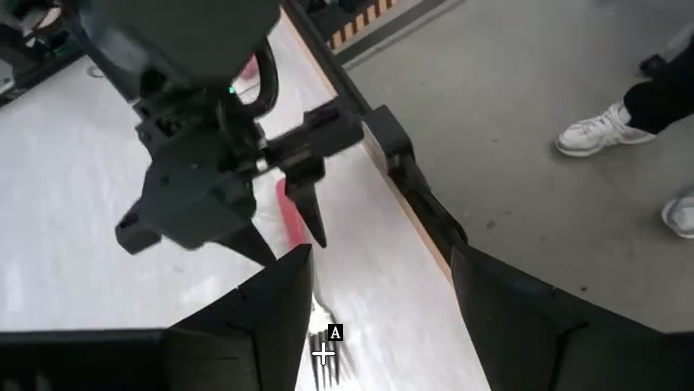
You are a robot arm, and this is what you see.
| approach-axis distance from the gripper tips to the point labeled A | 12.8 centimetres |
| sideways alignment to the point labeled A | left: 3.2 centimetres |
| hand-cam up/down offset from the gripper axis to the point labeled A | down: 16.0 centimetres |
